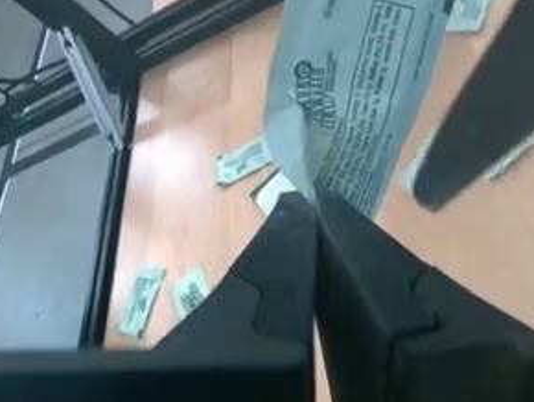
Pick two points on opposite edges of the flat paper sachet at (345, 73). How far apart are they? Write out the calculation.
Real size ~ 3.1 cm
Edges: (275, 53), (424, 97)
Apparent size = sqrt((424 - 275)**2 + (97 - 53)**2) = 155 px
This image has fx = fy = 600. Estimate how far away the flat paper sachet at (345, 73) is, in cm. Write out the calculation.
Distance = focal length * real size / apparent size = 600 * 3.1 / 155 = 12.0 cm
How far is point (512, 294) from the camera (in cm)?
35.6
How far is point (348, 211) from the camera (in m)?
0.094
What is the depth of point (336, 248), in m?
0.082
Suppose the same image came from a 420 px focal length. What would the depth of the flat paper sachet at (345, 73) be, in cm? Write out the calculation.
Distance = focal length * real size / apparent size = 420 * 3.1 / 155 = 8.4 cm
